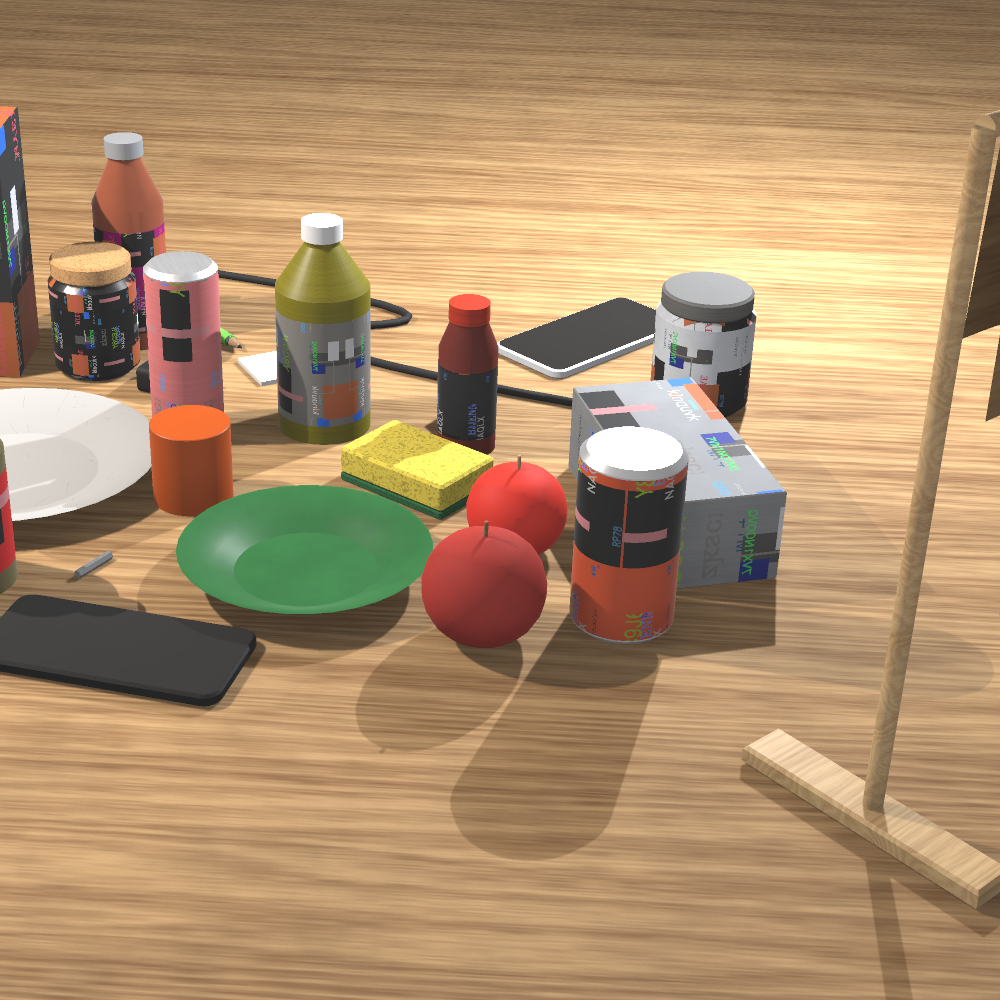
Give me the range from the camera to the can at (x=183, y=331). Give it in cm. Answer in JSON. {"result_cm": 131}
What distance is there between the can at (x=183, y=331) and the jar at (x=93, y=311) in cm? Answer in JSON. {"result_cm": 14}
Who's closer to the camera, the point at (x=283, y=697) or the jar at (x=93, y=311)? Answer in JSON. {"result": "point at (x=283, y=697)"}
